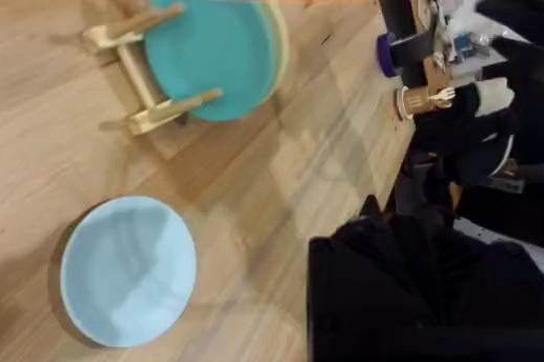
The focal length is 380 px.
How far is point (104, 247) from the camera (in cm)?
28.2
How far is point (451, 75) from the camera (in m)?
2.24
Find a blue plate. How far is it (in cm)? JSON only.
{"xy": [129, 258], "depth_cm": 29.9}
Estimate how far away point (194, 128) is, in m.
0.38
